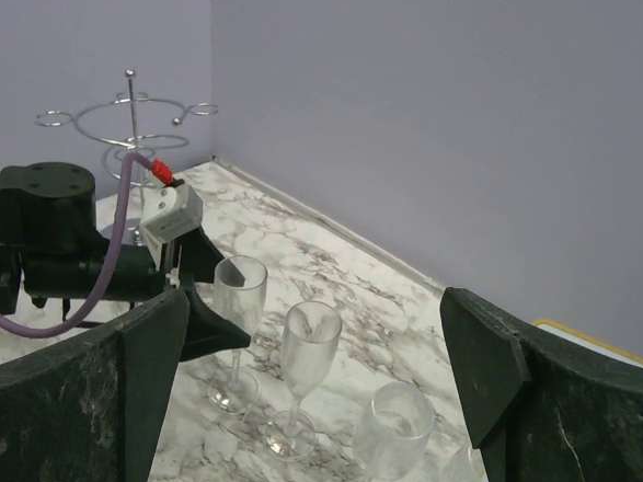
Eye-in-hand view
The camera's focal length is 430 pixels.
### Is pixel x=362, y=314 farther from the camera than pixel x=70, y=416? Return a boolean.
true

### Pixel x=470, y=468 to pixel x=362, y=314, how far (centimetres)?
36.9 cm

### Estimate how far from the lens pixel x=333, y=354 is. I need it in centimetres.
41.2 cm

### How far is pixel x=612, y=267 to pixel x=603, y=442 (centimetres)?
67.5 cm

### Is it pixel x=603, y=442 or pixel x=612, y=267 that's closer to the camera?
pixel x=603, y=442

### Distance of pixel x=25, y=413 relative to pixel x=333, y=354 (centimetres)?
35.6 cm

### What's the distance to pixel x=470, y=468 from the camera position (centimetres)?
35.1 cm

